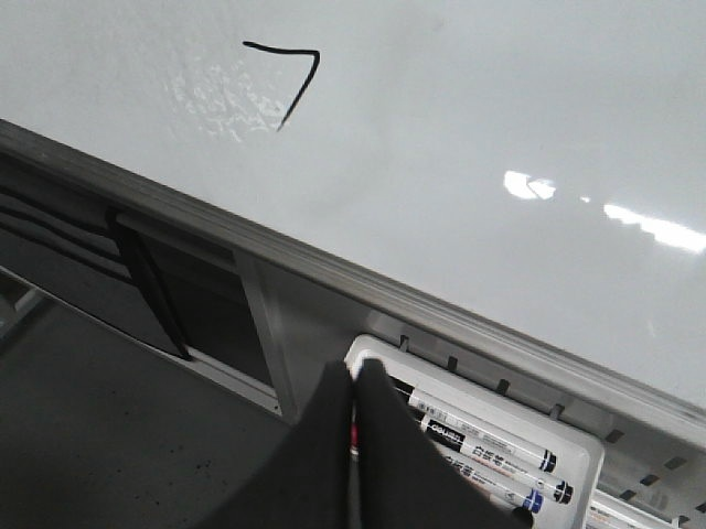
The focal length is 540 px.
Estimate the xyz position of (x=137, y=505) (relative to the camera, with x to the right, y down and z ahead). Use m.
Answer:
(-0.418, 0.479, 1.036)

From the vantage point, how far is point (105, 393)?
118.3 cm

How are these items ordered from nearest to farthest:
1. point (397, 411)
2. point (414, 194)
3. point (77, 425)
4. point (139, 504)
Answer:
point (397, 411) → point (414, 194) → point (139, 504) → point (77, 425)

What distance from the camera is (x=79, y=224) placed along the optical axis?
53.6 cm

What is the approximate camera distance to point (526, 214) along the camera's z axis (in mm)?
271

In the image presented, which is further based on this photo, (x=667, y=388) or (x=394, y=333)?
(x=394, y=333)

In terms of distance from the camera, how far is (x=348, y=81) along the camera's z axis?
0.294 meters

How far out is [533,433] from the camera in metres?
0.400

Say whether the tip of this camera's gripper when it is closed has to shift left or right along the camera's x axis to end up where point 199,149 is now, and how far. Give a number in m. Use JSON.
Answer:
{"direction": "left", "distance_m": 0.099}

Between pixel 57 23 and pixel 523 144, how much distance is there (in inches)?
12.09

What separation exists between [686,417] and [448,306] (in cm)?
12.2

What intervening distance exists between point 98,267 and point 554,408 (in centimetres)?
48.2

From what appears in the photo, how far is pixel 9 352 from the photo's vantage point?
125.3 cm

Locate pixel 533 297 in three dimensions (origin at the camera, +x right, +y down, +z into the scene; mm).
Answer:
(90, 22, 276)

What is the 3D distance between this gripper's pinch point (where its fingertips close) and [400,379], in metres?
0.323

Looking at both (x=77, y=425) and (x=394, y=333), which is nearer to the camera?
(x=394, y=333)

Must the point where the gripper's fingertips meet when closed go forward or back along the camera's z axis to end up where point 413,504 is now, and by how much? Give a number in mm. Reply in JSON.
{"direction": "back", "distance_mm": 52}

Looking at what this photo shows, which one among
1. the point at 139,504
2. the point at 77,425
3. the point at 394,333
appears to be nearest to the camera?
the point at 394,333

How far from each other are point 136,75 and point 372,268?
7.68 inches

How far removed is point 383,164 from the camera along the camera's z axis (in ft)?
0.966

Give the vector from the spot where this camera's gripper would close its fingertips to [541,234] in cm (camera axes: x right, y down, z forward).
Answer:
(9.1, -4.1, 15.3)

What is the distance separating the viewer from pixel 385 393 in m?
0.097

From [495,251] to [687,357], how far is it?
0.327ft

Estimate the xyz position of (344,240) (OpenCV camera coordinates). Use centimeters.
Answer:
(-0.7, -0.7, 31.0)

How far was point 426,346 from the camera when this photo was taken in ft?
1.363

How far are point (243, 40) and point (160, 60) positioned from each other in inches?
2.37
